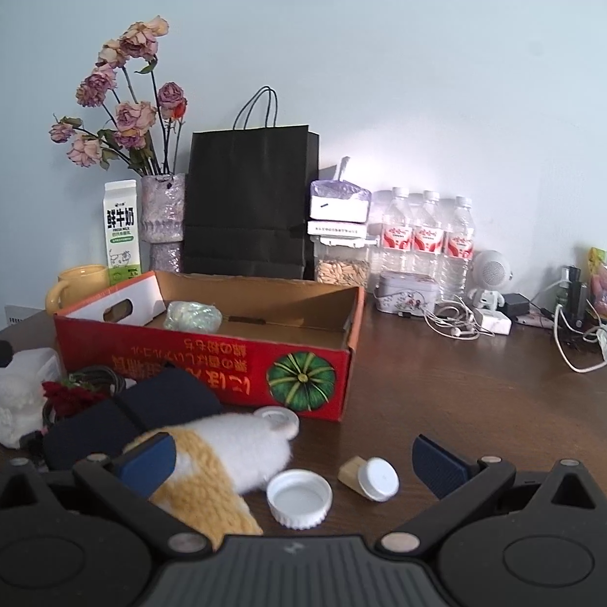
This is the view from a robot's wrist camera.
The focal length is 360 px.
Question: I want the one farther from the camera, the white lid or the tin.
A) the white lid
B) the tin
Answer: B

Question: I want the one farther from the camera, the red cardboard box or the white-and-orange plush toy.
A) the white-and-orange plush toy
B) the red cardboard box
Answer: B

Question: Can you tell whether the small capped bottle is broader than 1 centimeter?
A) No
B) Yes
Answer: B

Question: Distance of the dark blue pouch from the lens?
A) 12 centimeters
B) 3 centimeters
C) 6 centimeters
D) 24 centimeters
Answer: D

